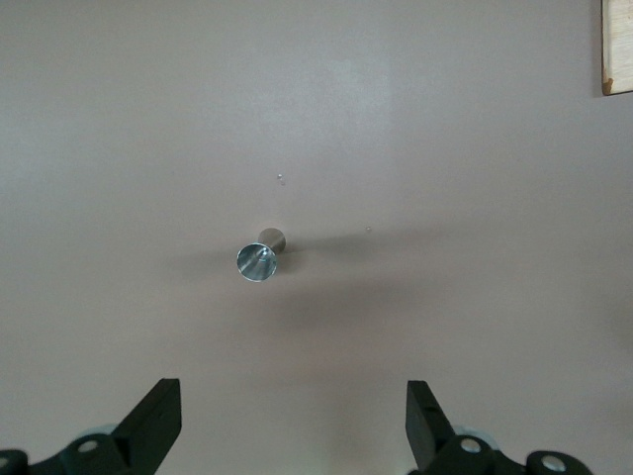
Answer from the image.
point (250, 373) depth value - 617 mm
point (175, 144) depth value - 546 mm
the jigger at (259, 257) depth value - 459 mm
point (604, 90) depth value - 503 mm
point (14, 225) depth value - 581 mm
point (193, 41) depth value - 516 mm
